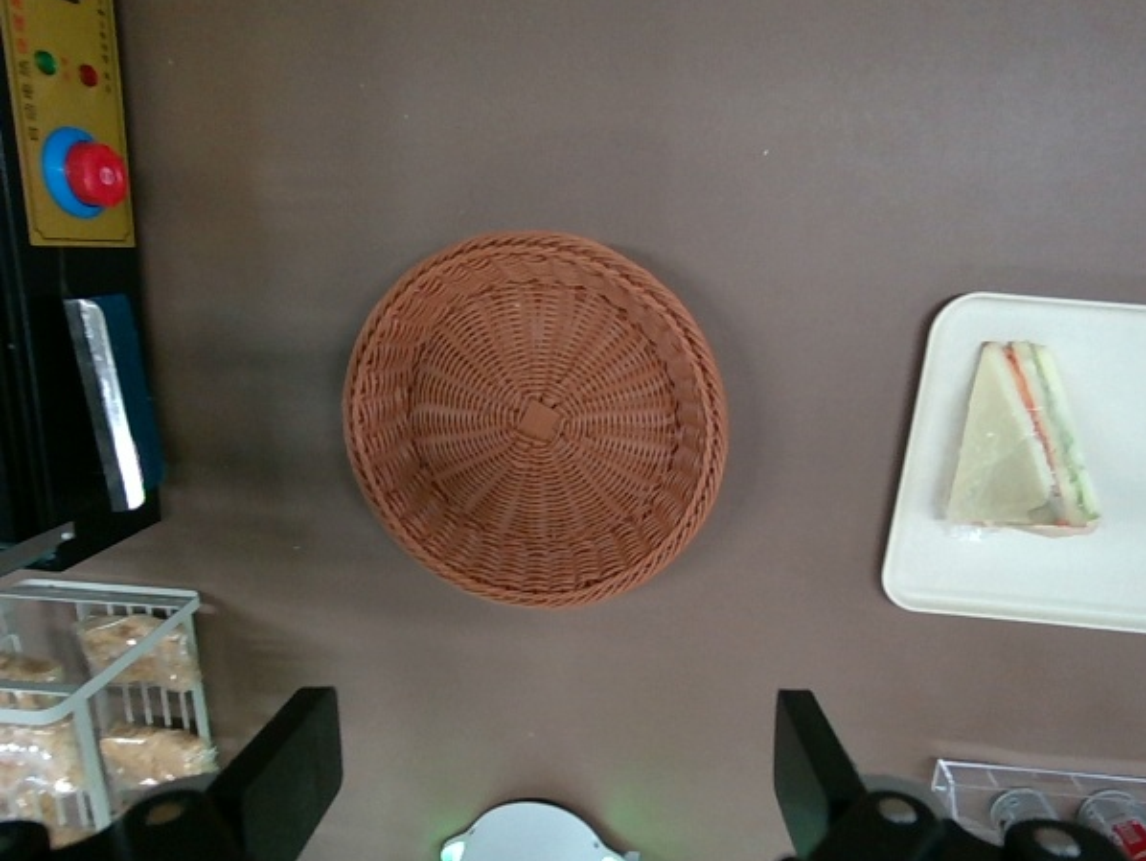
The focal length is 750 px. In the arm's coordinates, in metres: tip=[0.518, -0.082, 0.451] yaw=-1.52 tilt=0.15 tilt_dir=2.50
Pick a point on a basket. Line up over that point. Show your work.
Basket: pixel (539, 418)
Going straight down, the gripper lands at: (652, 374)
Gap right in the image ≈ -0.090 m
Gap up in the image ≈ -0.037 m
Image right, in the arm's axes = (cos(yaw), sin(yaw)) = (cos(-1.52), sin(-1.52)) = (0.051, -0.999)
Image up, in the arm's axes = (-sin(yaw), cos(yaw)) = (0.999, 0.051)
Move = gap right × image right + gap up × image up = -0.090 × (0.051, -0.999) + (-0.037) × (0.999, 0.051) = (-0.042, 0.088) m
Target = tip + move = (0.518, -0.082) + (-0.042, 0.088) = (0.476, 0.006) m
Length of the move = √((-0.042)² + 0.088²) = 0.098 m
Lined up already (within 0.02 m)? 0.098 ≥ 0.02, so no
